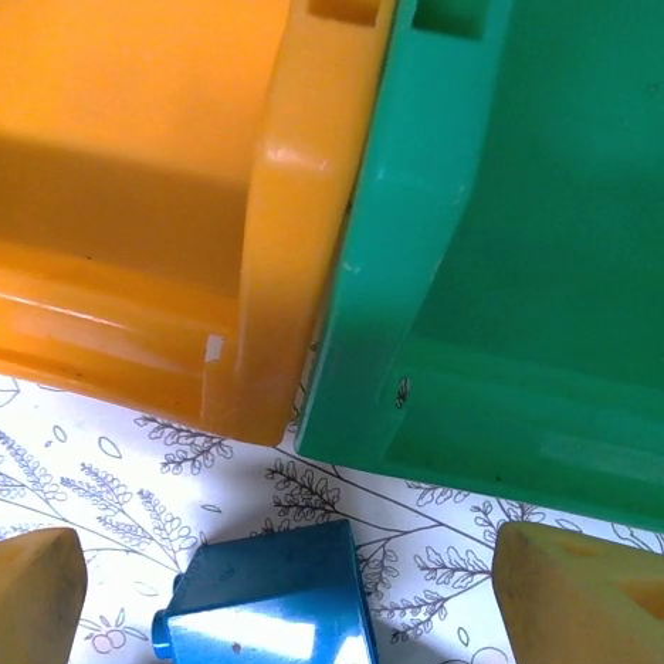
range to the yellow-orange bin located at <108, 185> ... 5.1in
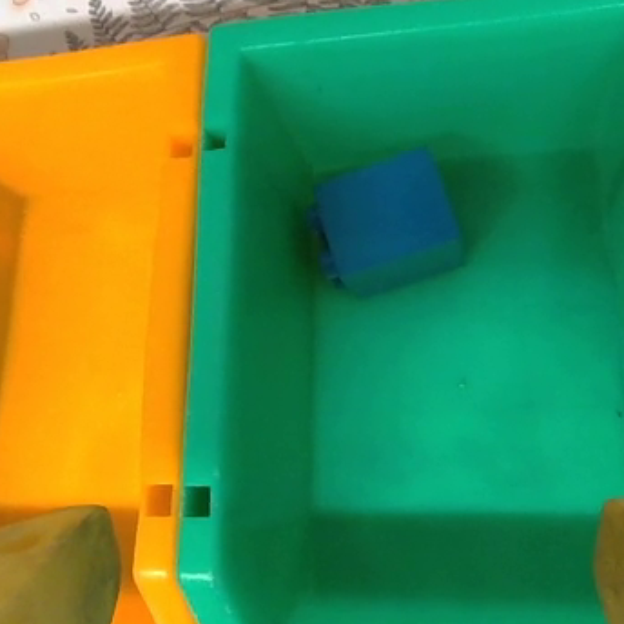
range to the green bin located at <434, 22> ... 7.0in
